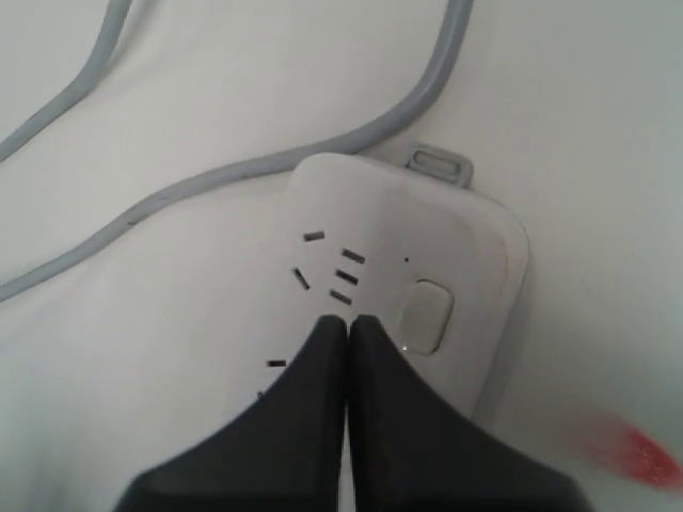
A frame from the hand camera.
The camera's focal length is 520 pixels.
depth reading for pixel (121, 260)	23.3 centimetres.
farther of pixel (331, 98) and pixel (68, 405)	Pixel (68, 405).
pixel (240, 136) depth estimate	19.6 centimetres.
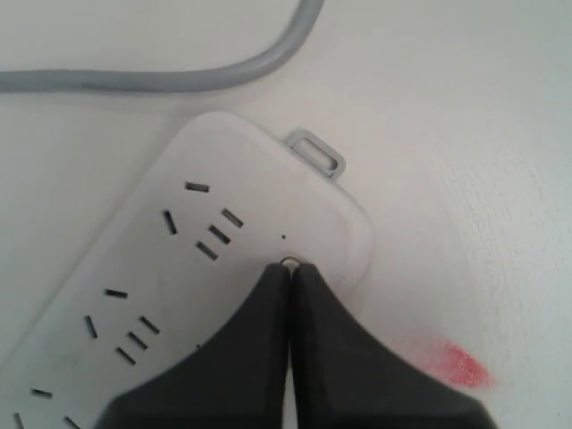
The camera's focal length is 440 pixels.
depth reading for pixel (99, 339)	14.0 centimetres.
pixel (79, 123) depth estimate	16.6 centimetres.
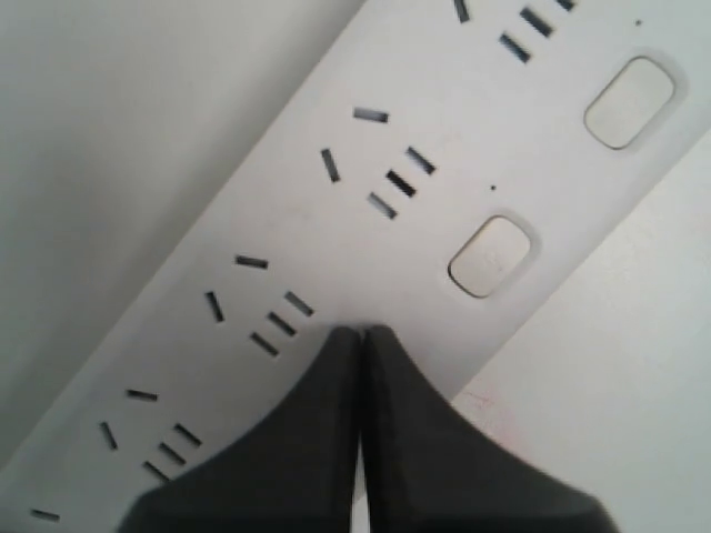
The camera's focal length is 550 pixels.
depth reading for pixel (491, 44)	10.3 centimetres.
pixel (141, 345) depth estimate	11.9 centimetres.
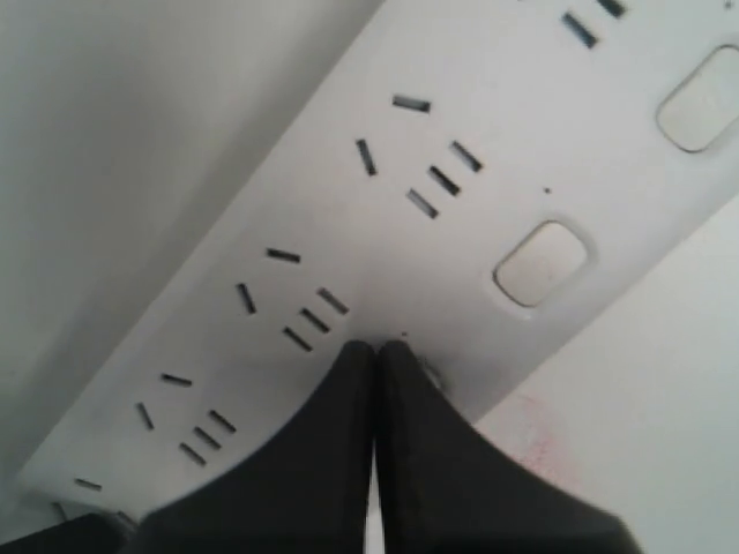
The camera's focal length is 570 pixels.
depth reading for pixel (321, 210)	11.5 centimetres.
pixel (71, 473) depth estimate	14.4 centimetres.
